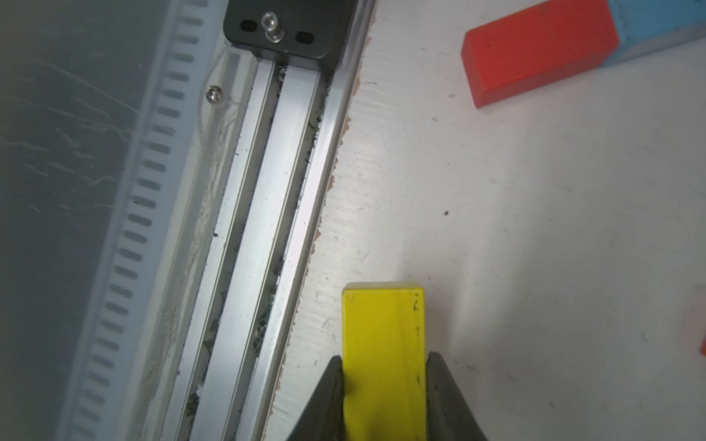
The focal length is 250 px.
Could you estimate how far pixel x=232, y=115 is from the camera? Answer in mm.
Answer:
150
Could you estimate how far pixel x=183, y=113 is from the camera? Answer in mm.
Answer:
153
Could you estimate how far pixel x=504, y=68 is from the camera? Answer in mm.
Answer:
114
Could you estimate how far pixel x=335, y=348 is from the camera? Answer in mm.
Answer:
134
